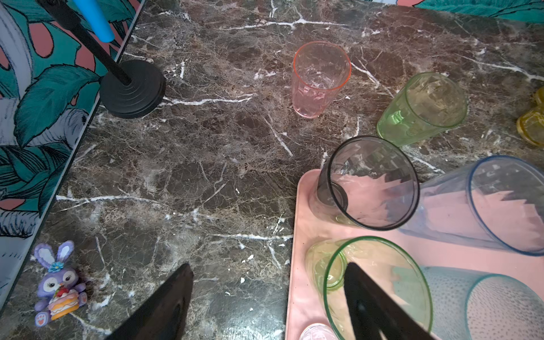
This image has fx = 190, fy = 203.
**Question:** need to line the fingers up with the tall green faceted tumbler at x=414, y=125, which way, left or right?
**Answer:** Right, as far as I can tell.

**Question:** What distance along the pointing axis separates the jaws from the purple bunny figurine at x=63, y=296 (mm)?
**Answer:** 86 mm ahead.

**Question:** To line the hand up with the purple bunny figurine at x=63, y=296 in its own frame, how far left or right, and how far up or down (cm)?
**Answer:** To center the purple bunny figurine at x=63, y=296 on the tool axis, the gripper moves 25.2 cm to the left and 15.8 cm down.

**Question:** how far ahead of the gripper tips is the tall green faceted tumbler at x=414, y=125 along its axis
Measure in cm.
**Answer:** About 19.8 cm, forward only.

